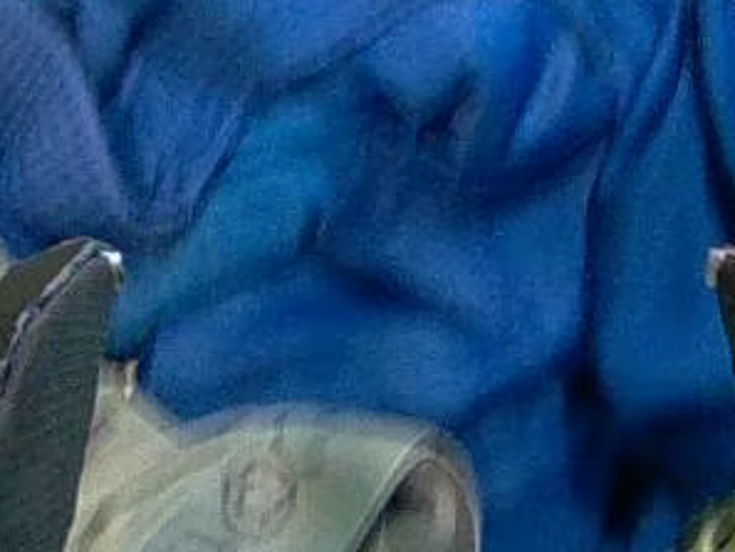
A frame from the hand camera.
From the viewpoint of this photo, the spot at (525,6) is 19.8 centimetres away.
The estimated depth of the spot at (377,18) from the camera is 20.1 centimetres.
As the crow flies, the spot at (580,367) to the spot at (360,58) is 7.4 centimetres.
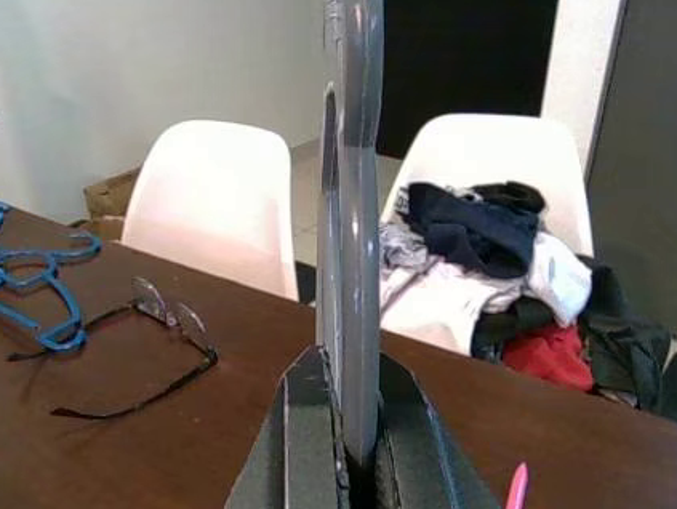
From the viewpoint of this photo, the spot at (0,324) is 60.5 centimetres away.
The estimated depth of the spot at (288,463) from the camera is 7.5 centimetres.
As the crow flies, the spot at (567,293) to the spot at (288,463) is 89.6 centimetres.
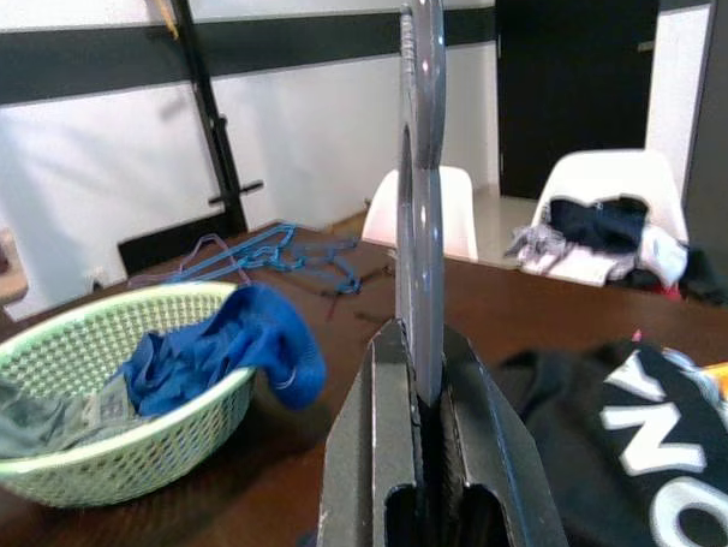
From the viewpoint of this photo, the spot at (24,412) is 48.3 centimetres away.
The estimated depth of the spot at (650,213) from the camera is 107.7 centimetres.
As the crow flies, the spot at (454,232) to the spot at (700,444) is 79.8 centimetres.
